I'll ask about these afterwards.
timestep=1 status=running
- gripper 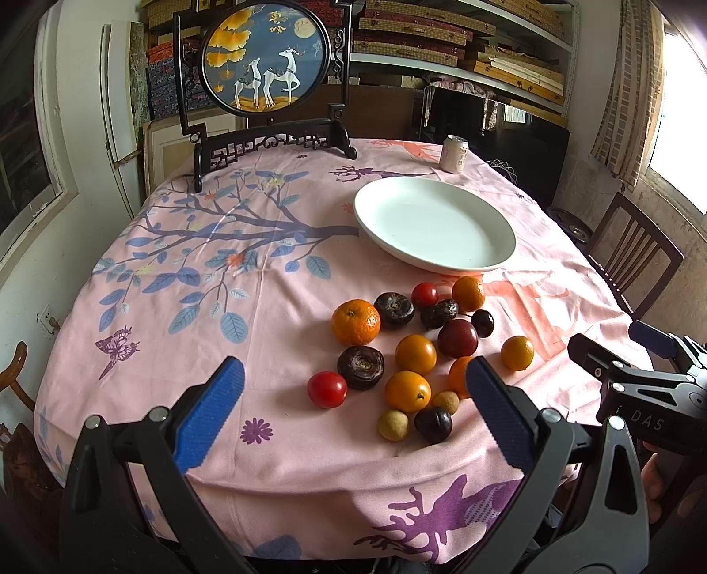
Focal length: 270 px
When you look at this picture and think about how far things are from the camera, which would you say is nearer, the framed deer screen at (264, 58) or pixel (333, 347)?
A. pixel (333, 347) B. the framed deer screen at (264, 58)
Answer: A
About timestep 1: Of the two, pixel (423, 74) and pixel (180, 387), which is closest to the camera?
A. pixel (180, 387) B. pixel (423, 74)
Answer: A
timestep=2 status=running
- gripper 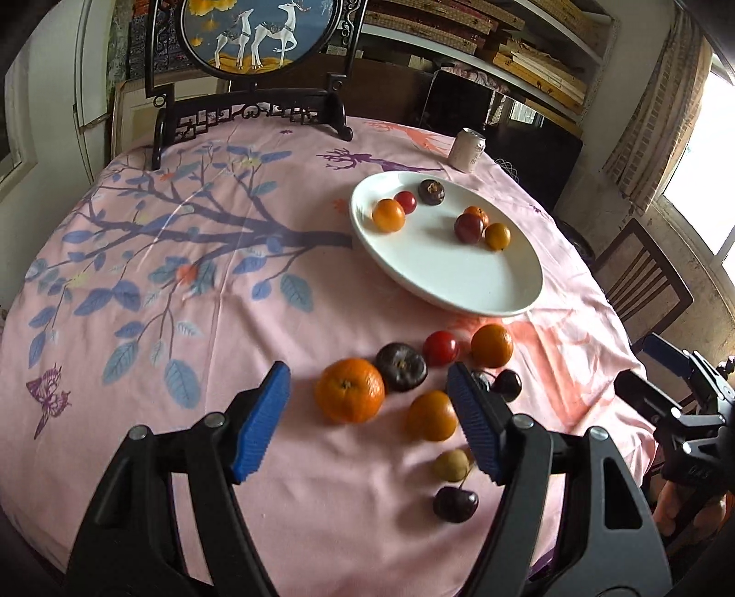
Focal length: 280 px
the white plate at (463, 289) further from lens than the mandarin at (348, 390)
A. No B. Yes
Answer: B
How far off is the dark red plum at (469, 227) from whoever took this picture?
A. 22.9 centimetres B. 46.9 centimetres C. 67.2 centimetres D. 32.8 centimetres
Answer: D
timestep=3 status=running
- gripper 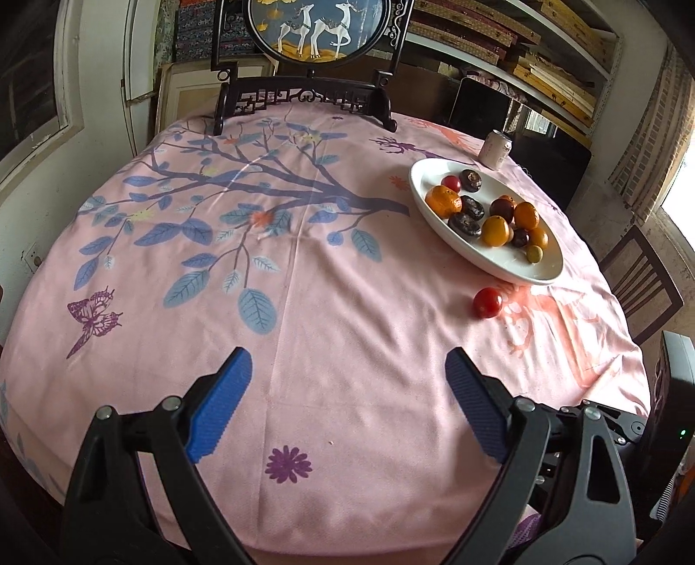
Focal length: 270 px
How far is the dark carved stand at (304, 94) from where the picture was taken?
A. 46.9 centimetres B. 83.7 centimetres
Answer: A
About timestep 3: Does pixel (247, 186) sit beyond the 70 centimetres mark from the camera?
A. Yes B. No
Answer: B
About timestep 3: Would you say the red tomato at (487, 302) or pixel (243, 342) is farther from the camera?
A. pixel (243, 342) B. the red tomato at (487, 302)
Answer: B
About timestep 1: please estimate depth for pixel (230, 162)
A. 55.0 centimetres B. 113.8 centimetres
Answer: A
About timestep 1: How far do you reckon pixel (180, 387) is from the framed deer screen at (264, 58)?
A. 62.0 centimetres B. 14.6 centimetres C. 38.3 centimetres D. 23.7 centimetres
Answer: A
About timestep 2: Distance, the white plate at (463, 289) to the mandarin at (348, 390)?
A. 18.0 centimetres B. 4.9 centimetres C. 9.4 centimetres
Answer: A
